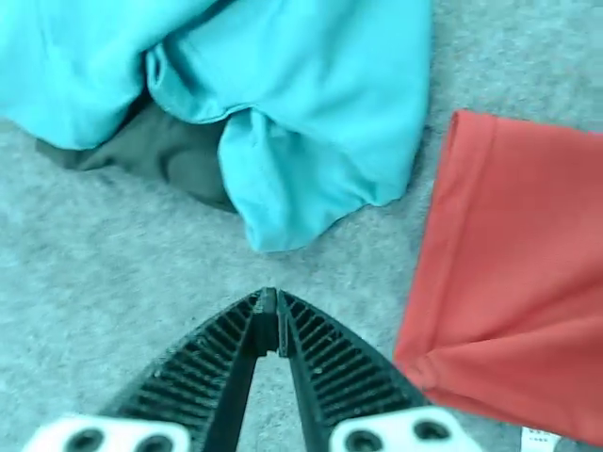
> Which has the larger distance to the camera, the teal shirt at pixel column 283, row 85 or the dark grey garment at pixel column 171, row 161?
dark grey garment
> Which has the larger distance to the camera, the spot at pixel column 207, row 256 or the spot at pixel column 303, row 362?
spot at pixel column 207, row 256
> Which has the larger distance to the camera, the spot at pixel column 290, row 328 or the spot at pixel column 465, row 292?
spot at pixel column 465, row 292
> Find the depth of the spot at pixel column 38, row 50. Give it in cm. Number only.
18.7
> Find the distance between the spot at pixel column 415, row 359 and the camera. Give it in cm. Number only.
20.3
